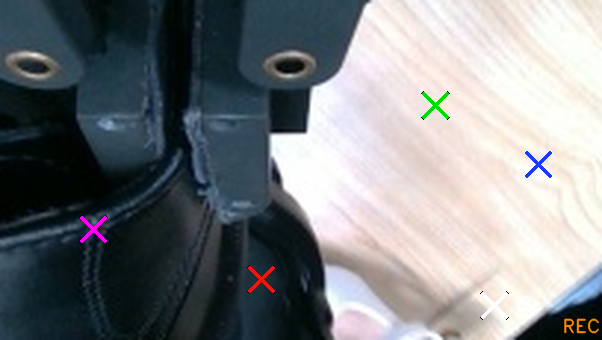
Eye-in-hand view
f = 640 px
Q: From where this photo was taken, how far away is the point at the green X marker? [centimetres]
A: around 37.7 cm
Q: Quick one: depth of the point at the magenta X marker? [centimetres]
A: around 8.5 cm
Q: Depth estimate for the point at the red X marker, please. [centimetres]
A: around 26.6 cm
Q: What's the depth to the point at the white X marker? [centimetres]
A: around 48.1 cm
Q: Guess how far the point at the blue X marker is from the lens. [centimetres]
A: around 42.2 cm
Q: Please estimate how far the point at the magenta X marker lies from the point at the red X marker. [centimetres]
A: around 18.6 cm
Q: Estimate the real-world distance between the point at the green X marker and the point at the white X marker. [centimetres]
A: around 18.5 cm
